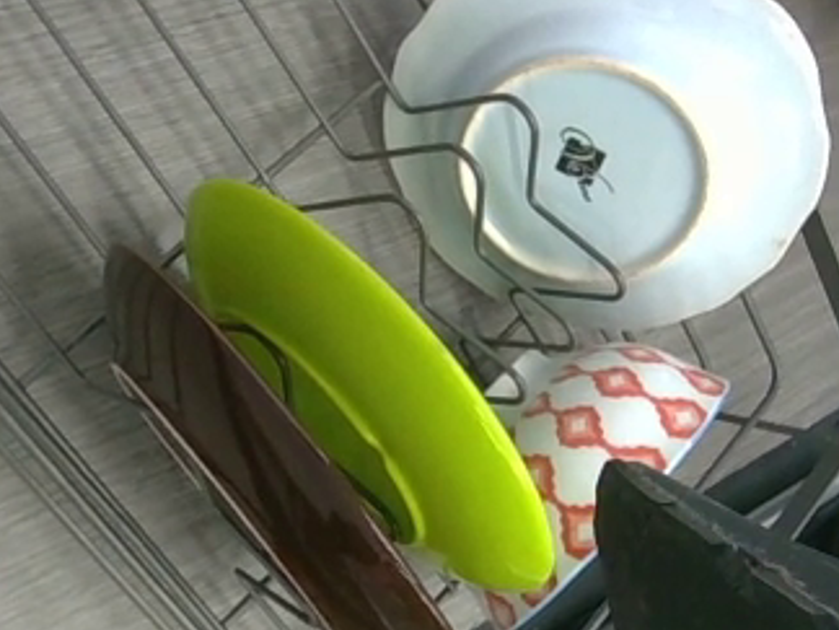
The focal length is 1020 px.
Q1. Find the distance between the white plate at column 666, row 79 and the camera. (in centimeters) A rough figure will do.
A1. 31 centimeters

Q2. Is the dark reddish-brown plate at column 200, row 390 on the left or right of the gripper as seen in the photo?
A2. Left

Q3. Relative to the gripper, how far over to the left or right is the white plate at column 666, row 79 in centimeters? A rough figure will do.
A3. 11 centimeters to the right

Q4. How far must you still advance to be level with the dark reddish-brown plate at column 200, row 390 in centimeters? A rough figure will do.
A4. 7 centimeters

